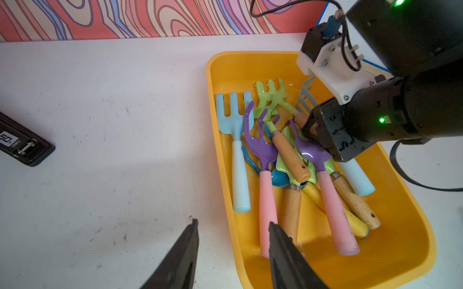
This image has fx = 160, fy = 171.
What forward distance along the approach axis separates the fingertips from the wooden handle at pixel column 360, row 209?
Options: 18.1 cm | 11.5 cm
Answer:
11.5 cm
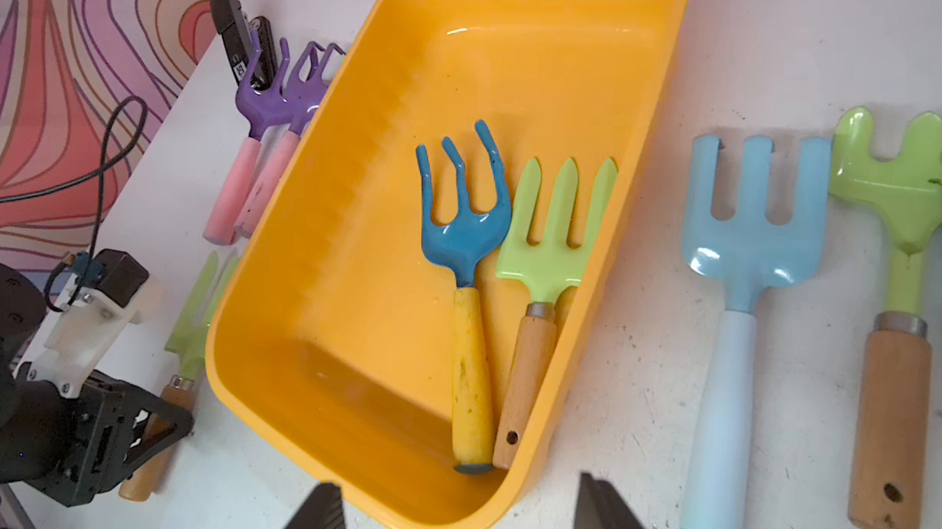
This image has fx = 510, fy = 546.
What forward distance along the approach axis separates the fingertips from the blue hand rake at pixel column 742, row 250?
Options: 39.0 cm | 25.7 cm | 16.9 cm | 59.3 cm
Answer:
16.9 cm
